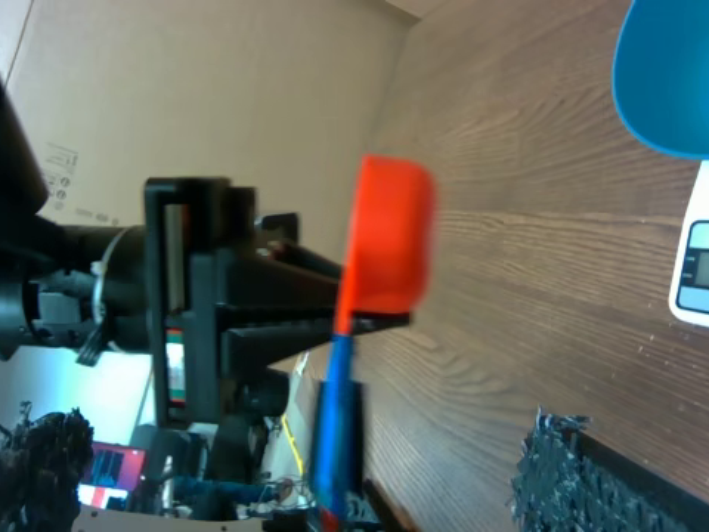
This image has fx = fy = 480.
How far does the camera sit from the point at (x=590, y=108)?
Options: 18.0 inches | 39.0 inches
18.0 inches
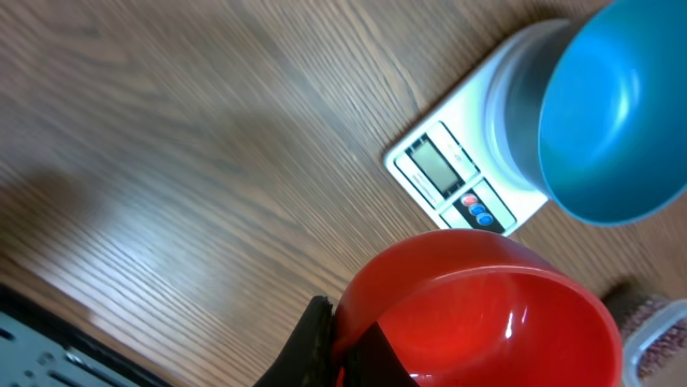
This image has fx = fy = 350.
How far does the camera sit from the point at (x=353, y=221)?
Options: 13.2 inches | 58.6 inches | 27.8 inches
13.2 inches
